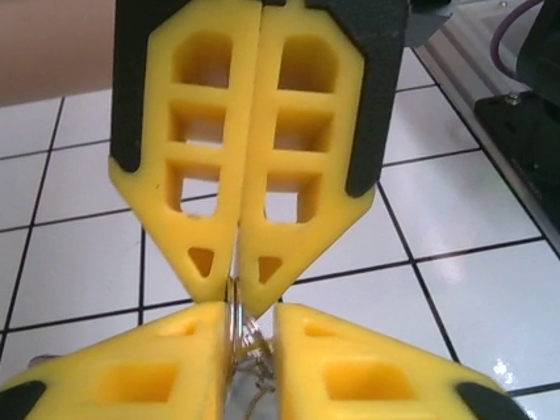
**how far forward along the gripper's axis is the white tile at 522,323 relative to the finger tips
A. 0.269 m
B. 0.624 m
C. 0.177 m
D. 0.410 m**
C

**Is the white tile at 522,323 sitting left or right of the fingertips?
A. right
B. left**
A

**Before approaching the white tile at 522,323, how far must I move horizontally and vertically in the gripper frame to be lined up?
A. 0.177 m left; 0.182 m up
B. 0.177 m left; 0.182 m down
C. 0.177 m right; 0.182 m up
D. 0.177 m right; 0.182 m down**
D

